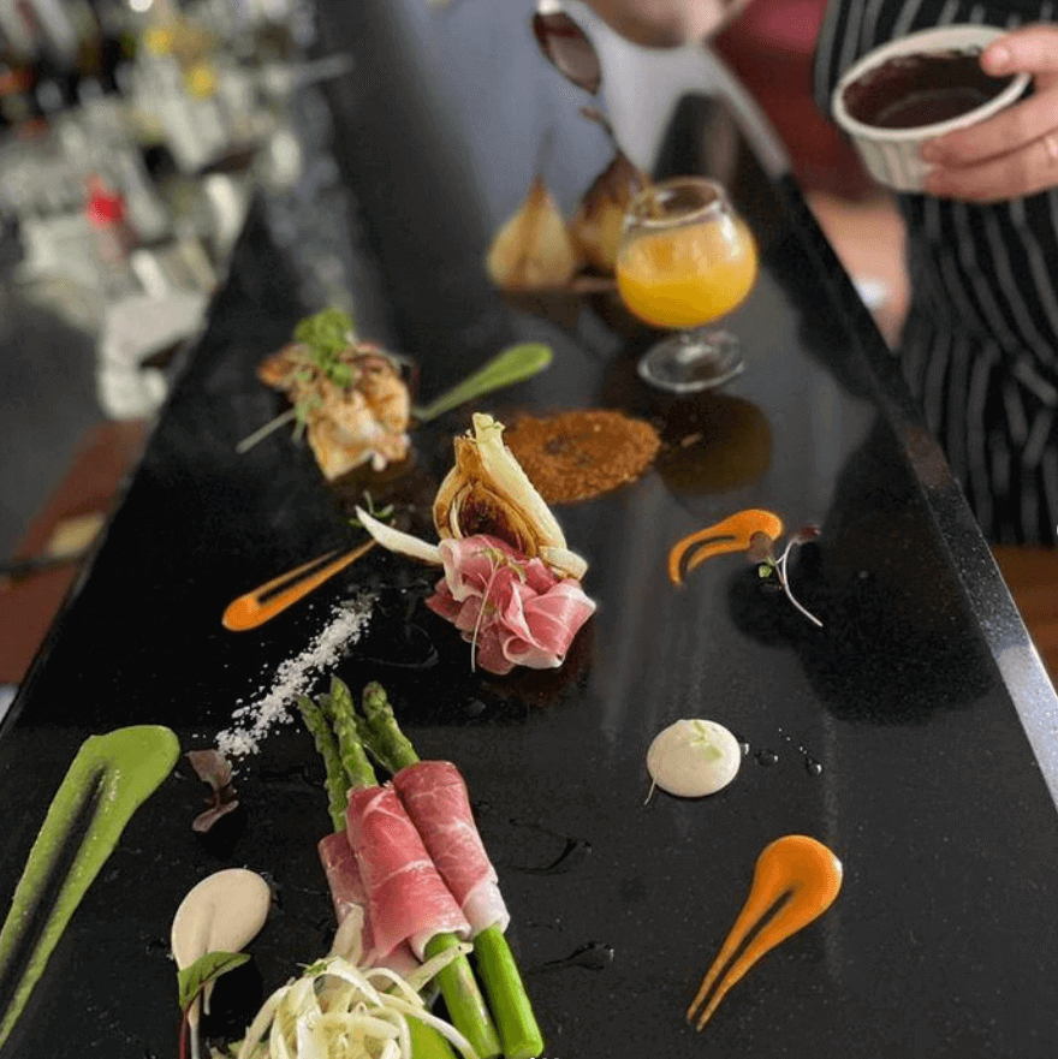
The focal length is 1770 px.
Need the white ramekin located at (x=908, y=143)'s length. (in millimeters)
89
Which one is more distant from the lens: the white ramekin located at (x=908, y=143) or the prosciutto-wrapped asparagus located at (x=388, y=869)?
white ramekin
